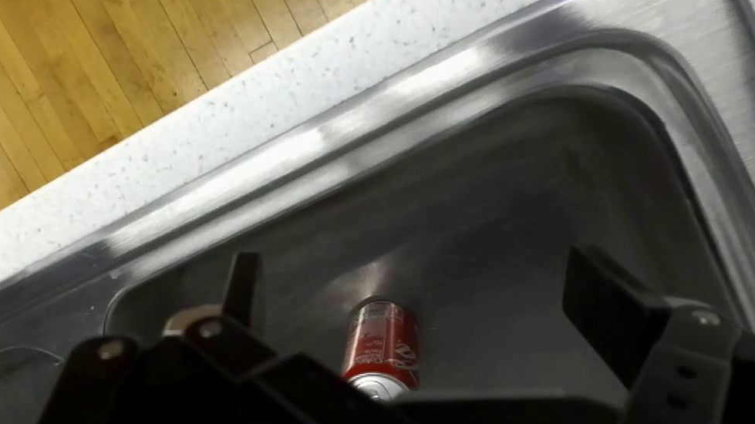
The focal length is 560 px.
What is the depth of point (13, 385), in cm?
55.9
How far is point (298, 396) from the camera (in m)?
0.086
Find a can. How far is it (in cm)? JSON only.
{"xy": [380, 368], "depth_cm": 37.1}
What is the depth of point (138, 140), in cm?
32.7
